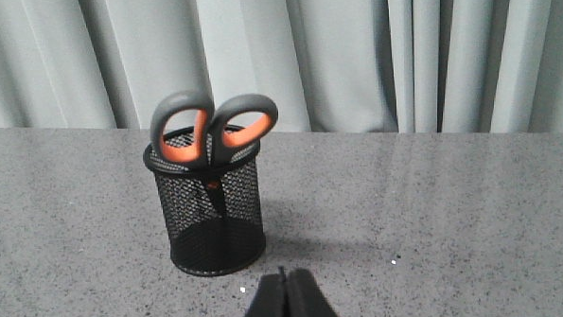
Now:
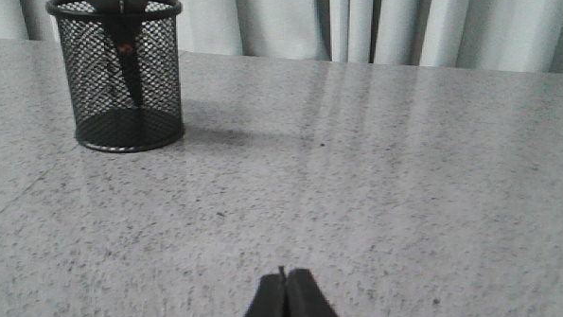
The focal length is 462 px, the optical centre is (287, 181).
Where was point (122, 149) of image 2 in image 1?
[213, 272]
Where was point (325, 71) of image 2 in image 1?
[394, 148]
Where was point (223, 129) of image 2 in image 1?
[301, 237]
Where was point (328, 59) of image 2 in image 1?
[395, 128]
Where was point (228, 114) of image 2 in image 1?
[304, 216]
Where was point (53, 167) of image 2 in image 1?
[156, 298]
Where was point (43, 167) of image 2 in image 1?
[147, 300]
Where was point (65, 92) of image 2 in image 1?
[157, 197]
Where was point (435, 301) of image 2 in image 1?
out of view
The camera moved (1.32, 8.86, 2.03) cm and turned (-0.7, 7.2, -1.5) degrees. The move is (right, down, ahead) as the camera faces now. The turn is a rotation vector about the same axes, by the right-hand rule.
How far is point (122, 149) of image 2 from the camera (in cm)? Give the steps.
Same point in image 1: (213, 272)
Lens distortion: small
Without the rotation = (213, 272) rotated by (0.7, -7.2, 1.5) degrees = (150, 266)
Disparity in y = 266 − 149 = 117 px
Pixels from centre = 266 − 181 = 85 px
Depth = (focal length × move down − pixels from centre × move ahead) / disparity = (462 × 8.86 − 85 × 2.03) / 117 = (4093.32 − 172.55) / 117 = 3920.77 / 117 = 33.5 cm
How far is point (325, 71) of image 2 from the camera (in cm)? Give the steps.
Same point in image 1: (394, 148)
Lens distortion: small
Without the rotation = (394, 148) rotated by (0.7, -7.2, 1.5) degrees = (335, 145)
Disparity in y = 145 − 71 = 74 px
Pixels from centre = 145 − 181 = -36 px
Depth = (focal length × move down − pixels from centre × move ahead) / disparity = (462 × 8.86 − (-36) × 2.03) / 74 = (4093.32 − (-73.08)) / 74 = 4166.4 / 74 = 56.3 cm
